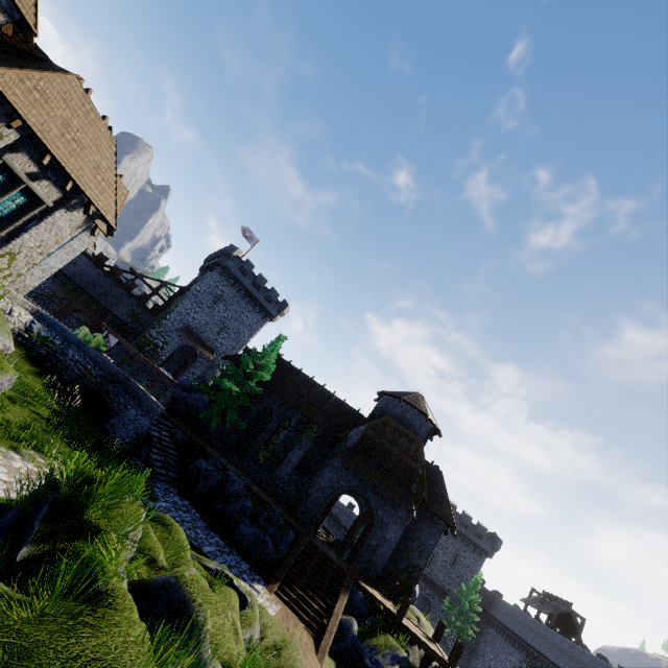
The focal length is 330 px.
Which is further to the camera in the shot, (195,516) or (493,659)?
(493,659)

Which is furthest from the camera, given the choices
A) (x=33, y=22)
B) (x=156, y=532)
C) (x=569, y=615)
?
(x=569, y=615)

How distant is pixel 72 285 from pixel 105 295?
10.2 ft

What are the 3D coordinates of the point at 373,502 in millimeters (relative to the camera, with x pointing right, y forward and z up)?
(2514, 21453, -10827)

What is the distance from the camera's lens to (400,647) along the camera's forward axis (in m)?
15.5

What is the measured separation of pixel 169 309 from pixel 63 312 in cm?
1041

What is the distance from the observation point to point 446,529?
24406 millimetres

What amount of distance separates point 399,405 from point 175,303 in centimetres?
2961

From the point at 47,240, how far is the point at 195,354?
28505 mm

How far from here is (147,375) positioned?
38375 millimetres

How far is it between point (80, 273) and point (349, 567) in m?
38.2

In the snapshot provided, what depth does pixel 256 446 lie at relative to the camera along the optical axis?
85.7ft

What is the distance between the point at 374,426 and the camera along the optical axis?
78.0 feet

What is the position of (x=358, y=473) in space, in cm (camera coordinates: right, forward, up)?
(165, 2242, -935)

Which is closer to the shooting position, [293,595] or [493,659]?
[293,595]

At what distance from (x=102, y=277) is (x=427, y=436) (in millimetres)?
37713

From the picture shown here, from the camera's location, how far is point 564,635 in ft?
132

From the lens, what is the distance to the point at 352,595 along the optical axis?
17.6 m

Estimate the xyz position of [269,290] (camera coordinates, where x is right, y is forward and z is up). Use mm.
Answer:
(-8889, 46250, 5998)

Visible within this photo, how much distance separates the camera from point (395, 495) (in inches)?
833

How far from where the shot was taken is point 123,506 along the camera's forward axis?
688cm

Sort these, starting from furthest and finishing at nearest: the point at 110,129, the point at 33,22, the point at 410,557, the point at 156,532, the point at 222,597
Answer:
the point at 410,557 → the point at 110,129 → the point at 33,22 → the point at 222,597 → the point at 156,532

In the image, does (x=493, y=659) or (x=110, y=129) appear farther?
(x=493, y=659)
